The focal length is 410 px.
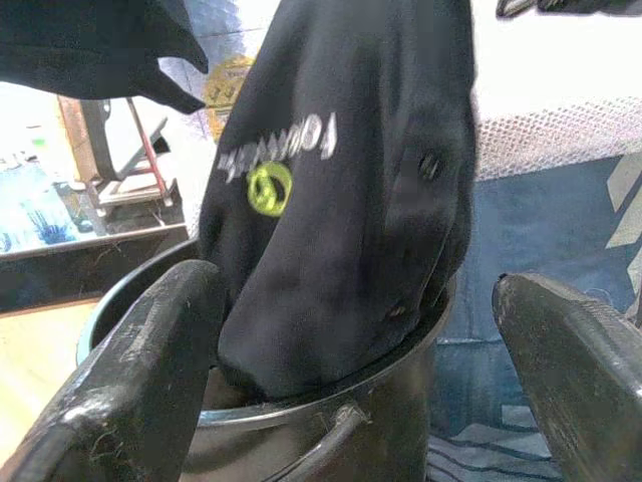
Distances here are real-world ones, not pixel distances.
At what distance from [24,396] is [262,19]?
2.510 feet

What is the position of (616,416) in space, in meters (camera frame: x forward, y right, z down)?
(0.059, 0.044, 0.025)

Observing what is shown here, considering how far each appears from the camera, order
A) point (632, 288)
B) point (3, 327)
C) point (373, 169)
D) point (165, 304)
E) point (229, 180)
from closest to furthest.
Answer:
1. point (165, 304)
2. point (373, 169)
3. point (229, 180)
4. point (632, 288)
5. point (3, 327)

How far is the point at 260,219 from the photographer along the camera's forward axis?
21.2 cm

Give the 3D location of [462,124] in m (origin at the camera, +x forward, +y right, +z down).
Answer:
(0.172, 0.062, -0.052)

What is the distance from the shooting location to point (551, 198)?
463mm

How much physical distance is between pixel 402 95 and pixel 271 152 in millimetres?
68

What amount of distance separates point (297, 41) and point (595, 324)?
153 millimetres

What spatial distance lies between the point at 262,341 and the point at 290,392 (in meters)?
0.034

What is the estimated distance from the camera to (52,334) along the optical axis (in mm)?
661

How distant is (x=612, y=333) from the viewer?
6.3 centimetres

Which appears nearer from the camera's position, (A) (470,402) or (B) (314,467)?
(B) (314,467)

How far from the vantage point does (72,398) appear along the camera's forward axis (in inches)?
2.20

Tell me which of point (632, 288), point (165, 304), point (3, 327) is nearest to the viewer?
point (165, 304)

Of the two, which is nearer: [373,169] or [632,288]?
[373,169]

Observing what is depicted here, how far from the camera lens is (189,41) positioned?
245 mm

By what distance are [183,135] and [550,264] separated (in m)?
0.456

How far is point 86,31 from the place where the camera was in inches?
8.92

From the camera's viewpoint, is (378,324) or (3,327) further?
(3,327)

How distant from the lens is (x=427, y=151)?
17.0 centimetres

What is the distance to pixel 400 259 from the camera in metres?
0.194

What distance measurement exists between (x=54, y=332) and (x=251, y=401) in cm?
59.3

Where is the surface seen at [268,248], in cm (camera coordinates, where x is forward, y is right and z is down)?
(20.1, -2.6, 0.2)
